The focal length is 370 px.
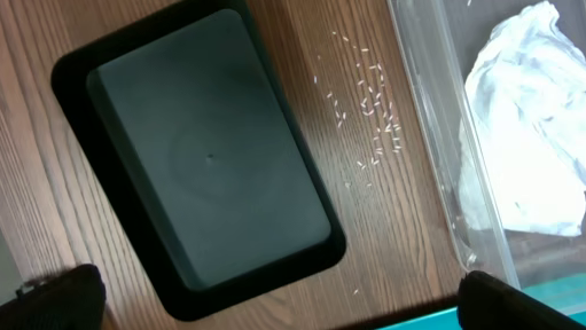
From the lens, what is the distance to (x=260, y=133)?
36.6 centimetres

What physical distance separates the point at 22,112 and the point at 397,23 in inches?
14.84

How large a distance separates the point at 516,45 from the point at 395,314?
0.29 metres

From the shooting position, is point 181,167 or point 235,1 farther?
point 181,167

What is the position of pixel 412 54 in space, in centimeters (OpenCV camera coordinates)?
(11.3, -10.5, 35.2)

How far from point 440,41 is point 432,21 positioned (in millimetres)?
44

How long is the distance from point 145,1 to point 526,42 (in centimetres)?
35.0

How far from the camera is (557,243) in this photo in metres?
0.38

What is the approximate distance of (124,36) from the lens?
33.0 centimetres

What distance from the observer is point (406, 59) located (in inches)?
13.92

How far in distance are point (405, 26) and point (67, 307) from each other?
349mm

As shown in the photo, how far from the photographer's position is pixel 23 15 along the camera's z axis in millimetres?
344

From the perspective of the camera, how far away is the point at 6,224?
38.1cm

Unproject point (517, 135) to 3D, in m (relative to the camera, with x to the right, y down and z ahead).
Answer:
(0.200, -0.026, 0.334)

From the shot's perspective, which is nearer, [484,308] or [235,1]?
[484,308]

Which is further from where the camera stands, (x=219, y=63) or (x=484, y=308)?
(x=219, y=63)

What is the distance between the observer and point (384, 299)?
1.314ft

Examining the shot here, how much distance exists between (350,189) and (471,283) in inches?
11.28

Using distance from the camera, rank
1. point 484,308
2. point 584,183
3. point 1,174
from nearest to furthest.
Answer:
point 484,308, point 584,183, point 1,174

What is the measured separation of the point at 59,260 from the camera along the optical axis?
0.39m

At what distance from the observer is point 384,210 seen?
383 mm

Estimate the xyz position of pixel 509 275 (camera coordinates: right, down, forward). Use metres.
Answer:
(0.165, 0.084, 0.288)

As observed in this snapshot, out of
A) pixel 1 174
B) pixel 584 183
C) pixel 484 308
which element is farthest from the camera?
pixel 1 174
